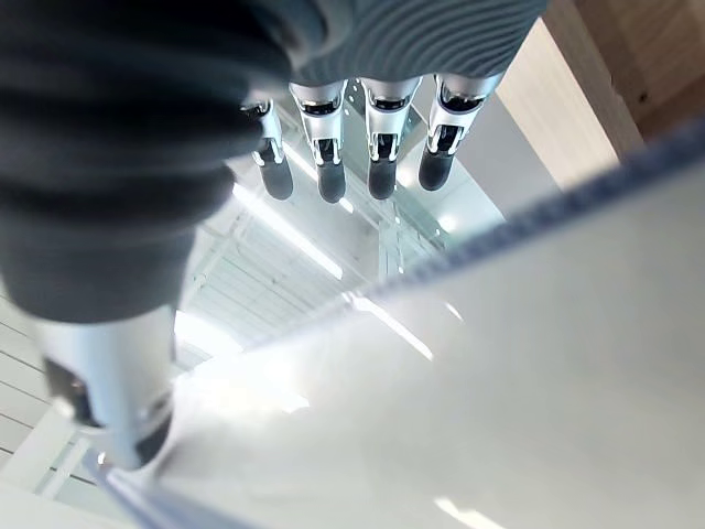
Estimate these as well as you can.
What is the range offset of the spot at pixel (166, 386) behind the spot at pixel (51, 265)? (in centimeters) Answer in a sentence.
Relative to the spot at pixel (51, 265), the spot at pixel (166, 386) is further back by 2.4 centimetres.
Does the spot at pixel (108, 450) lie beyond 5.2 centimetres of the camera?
Yes.
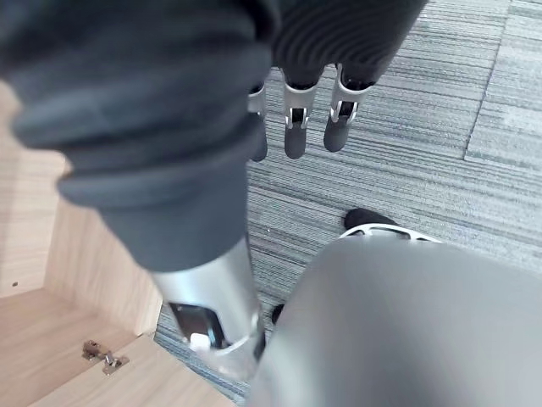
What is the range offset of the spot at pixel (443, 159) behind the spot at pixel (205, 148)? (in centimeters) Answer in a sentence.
Relative to the spot at pixel (205, 148), the spot at pixel (443, 159) is further back by 46.8 centimetres.
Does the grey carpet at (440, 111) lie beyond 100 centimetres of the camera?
No.
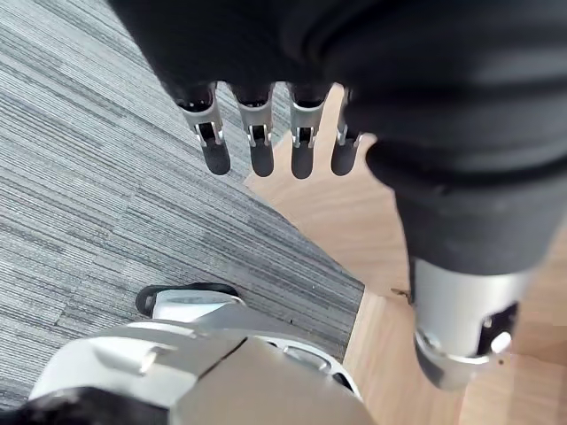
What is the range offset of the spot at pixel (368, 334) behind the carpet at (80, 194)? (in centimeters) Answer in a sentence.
Relative to the carpet at (80, 194), the spot at pixel (368, 334) is further back by 15.1 centimetres.
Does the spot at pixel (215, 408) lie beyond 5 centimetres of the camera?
Yes.
